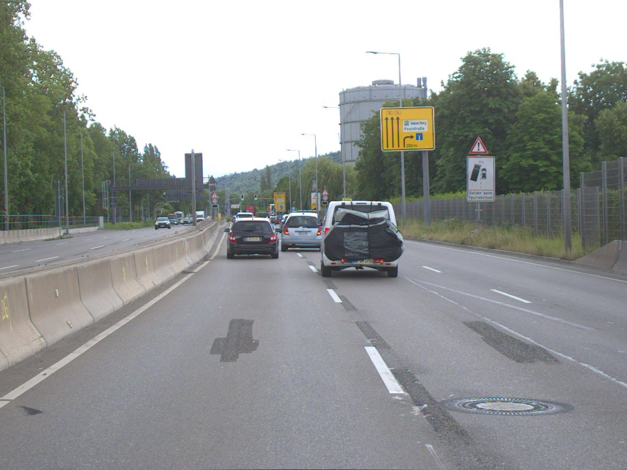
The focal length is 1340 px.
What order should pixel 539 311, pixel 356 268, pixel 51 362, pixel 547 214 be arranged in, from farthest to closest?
pixel 547 214, pixel 356 268, pixel 539 311, pixel 51 362

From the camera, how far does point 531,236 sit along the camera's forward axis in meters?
52.2

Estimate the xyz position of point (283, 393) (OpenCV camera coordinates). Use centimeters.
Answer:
(-25, 136, 1156)

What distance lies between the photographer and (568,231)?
4725 cm

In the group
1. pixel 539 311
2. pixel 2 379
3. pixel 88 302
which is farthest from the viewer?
pixel 539 311

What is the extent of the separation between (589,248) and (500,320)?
1976 centimetres

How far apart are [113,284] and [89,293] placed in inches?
94.4

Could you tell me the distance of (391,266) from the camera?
31.2m

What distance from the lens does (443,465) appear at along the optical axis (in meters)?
8.30

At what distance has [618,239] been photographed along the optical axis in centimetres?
3617

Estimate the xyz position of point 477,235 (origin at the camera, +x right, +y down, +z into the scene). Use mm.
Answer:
(7355, 40, 60406)

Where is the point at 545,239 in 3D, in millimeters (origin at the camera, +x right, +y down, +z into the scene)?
(7480, 148, 43323)

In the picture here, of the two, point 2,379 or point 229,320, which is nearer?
point 2,379

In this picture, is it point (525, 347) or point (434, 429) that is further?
point (525, 347)

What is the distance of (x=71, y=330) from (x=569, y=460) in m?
8.81

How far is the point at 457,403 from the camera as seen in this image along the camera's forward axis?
1103 cm

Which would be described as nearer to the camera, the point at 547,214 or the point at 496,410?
the point at 496,410

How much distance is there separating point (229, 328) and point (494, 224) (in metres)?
47.0

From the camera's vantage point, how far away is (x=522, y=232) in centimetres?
5424

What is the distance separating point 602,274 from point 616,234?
3041 millimetres

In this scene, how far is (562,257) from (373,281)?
477 inches

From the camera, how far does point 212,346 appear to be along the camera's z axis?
15.7m

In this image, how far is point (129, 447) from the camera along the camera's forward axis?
347 inches
